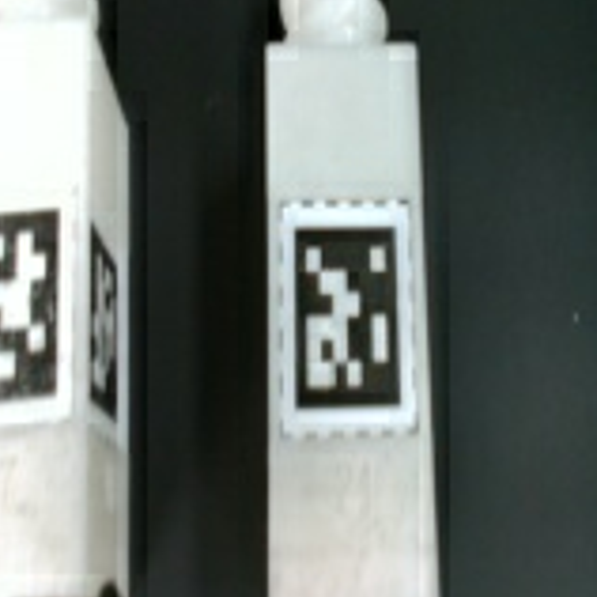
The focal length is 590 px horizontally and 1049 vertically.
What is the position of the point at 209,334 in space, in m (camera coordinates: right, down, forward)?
(-0.021, 0.005, 0.144)

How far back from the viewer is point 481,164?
0.503 feet

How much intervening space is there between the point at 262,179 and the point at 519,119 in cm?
6.8

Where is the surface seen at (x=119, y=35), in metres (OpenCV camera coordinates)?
(-0.045, -0.037, 0.155)

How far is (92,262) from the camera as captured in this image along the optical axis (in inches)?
4.72

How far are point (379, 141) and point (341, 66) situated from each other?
1.2 cm

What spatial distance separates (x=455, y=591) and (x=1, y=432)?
0.10 meters

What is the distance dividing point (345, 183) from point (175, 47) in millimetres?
59

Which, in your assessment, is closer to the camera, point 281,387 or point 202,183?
point 281,387

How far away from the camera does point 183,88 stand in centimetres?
15.4

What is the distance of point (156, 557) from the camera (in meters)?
0.14

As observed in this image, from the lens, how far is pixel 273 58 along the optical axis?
0.406 feet

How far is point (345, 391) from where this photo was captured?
0.11 meters

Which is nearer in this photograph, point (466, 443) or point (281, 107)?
point (281, 107)

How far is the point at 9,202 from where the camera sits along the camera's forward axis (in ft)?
0.38

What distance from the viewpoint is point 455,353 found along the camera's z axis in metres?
0.14

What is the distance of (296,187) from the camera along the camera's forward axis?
119 millimetres

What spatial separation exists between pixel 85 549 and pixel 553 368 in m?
0.11

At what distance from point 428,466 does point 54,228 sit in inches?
2.95

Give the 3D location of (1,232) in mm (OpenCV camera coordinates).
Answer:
(-55, -7, 116)

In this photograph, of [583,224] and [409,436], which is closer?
[409,436]
